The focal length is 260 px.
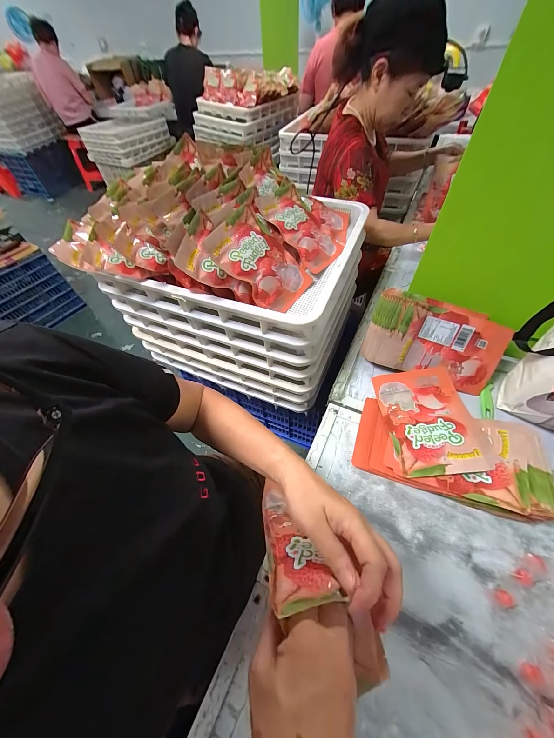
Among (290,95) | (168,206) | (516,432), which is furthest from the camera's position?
(290,95)

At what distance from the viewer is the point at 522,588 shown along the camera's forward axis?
1.322ft

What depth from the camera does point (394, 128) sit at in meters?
0.93

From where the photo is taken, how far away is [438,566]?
1.395ft

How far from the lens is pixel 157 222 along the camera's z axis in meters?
0.51

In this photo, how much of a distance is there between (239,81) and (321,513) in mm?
2165

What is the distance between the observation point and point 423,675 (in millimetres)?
356

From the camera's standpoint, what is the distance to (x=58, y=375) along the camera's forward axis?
0.22 m

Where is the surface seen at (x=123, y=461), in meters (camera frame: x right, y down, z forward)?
(-0.135, 0.082, 0.232)

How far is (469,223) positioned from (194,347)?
91.9cm

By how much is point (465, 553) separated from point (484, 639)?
3.99 inches

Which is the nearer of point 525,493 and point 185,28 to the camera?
point 525,493

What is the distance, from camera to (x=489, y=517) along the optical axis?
459 millimetres

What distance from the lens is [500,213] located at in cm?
77.1

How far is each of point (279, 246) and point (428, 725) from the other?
795mm

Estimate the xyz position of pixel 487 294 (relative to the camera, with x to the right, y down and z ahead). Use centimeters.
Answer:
(82.4, -29.0, 103.1)

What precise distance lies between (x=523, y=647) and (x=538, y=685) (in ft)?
0.11

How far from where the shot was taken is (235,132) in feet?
5.28

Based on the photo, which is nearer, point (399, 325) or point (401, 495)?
point (401, 495)

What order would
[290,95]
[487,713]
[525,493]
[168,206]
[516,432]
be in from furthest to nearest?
[290,95] → [168,206] → [516,432] → [525,493] → [487,713]

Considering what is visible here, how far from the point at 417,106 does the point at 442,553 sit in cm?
141.4

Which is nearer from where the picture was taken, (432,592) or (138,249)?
(432,592)

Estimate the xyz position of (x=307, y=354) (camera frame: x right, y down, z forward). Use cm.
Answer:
(7.0, -3.2, 60.3)
